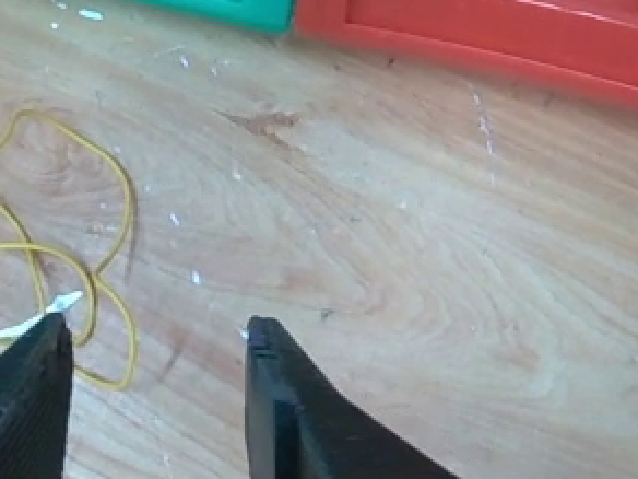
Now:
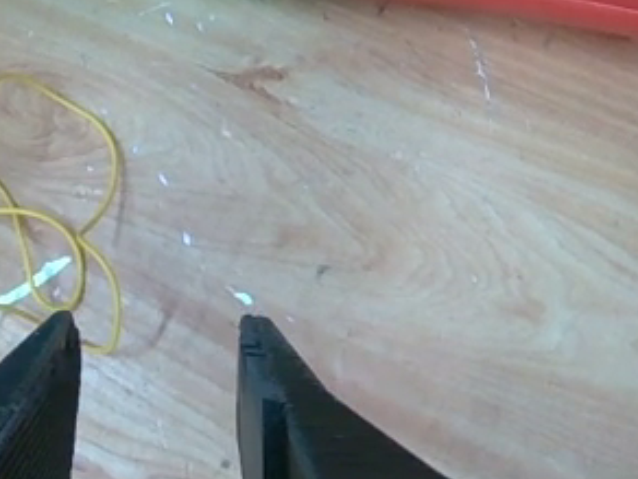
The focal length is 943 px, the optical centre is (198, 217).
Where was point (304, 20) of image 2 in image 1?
[316, 69]
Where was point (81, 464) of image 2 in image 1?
out of view
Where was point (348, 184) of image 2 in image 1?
[354, 231]
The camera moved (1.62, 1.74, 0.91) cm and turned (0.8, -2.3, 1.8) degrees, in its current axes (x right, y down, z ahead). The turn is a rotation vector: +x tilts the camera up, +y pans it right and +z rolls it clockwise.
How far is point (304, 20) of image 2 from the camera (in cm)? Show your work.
In image 1: (316, 69)
Lens distortion: small
Corrected for the turn = (316, 69) rotated by (-0.8, 2.3, -1.8) degrees = (350, 77)
Disparity in y = 77 - 20 = 57 px
Pixels from centre = 77 - 217 = -140 px
Depth = (focal length * move down - pixels from centre * move ahead) / disparity = (943 * 1.74 - (-140) * 0.91) / 57 = (1640.82 - (-127.4)) / 57 = 1768.22 / 57 = 31.0 cm
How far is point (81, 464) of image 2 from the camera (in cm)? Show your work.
In image 1: out of view, so can't triangulate
Depth ≈ 29.4 cm
